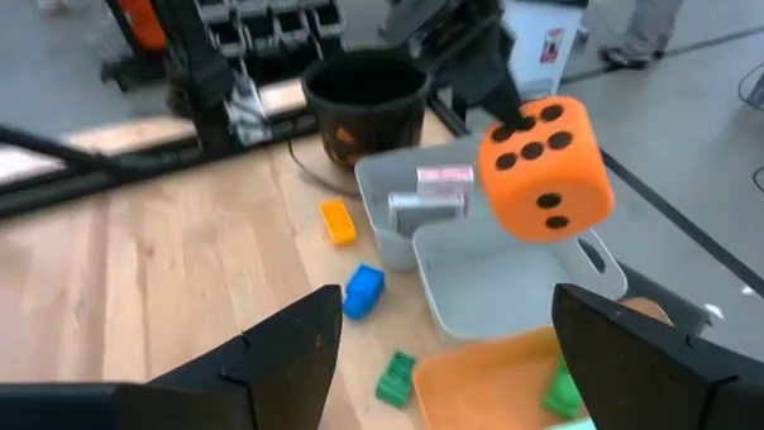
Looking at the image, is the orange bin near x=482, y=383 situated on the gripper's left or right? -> right
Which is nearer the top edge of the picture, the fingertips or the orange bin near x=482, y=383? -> The fingertips.
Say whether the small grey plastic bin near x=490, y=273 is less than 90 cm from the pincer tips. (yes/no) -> Yes.
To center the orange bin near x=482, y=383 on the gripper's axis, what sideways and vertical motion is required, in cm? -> 6.7 right / 23.9 down
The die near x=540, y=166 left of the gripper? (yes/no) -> No.
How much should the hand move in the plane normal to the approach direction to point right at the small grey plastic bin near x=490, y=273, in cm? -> 9.2 right / 17.2 down
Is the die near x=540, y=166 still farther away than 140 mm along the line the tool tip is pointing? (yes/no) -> Yes.
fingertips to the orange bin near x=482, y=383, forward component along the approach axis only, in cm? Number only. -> 23.9
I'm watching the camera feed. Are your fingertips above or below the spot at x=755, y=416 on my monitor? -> Above.
